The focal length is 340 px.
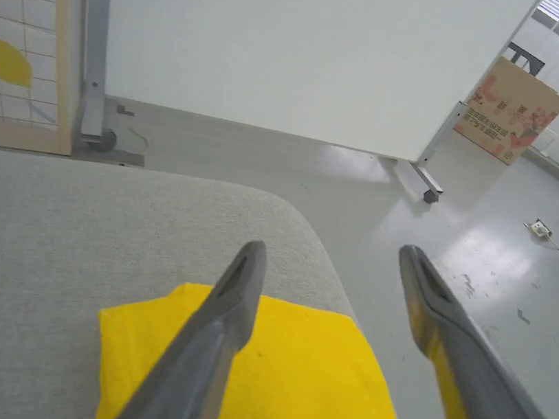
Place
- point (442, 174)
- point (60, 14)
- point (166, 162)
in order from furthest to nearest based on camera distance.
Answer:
point (442, 174), point (166, 162), point (60, 14)

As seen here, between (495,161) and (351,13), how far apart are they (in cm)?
183.5

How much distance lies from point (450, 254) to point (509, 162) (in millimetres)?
1442

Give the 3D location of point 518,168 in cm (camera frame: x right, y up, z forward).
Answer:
(173.7, 30.1, 228.9)

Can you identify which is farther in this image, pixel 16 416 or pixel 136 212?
pixel 136 212

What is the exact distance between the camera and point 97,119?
85.4 cm

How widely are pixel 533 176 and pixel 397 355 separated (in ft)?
7.215

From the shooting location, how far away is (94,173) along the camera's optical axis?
0.343 metres

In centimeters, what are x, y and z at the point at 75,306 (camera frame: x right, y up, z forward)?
(-13.4, -6.4, 23.6)

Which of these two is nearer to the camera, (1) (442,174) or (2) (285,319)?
(2) (285,319)

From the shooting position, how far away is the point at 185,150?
1.028 metres

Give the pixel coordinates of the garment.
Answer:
[306,387]

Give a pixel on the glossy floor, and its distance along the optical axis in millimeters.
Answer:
(499, 284), 1203 millimeters

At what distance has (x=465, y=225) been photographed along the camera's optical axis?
1417mm

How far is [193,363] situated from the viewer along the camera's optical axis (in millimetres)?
69

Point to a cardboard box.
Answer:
(509, 111)

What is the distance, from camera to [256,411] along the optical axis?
0.658 ft

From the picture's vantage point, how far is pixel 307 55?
37.68 inches

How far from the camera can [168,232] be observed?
1.032ft

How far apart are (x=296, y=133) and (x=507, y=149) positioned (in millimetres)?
1810
